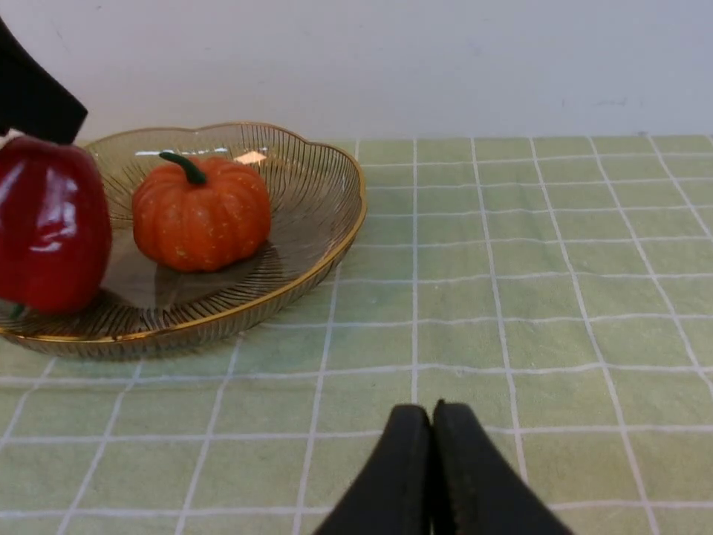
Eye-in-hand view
As for the green tablecloth at (588, 297) and point (419, 420), the farther away is the green tablecloth at (588, 297).
As for point (425, 475) and point (675, 272), the farther away is point (675, 272).
As for point (248, 458) and point (595, 323), the farther away is point (595, 323).
Point (145, 365) is at a depth of 370mm.
Between point (425, 475) and the green tablecloth at (588, 297), the distance is 328mm.
From the look of it, point (299, 366) is 361mm from the camera.
From point (145, 365) to point (419, 420) it is 292mm.
The distance separating point (299, 366) and point (248, 458) is roughly 62mm.
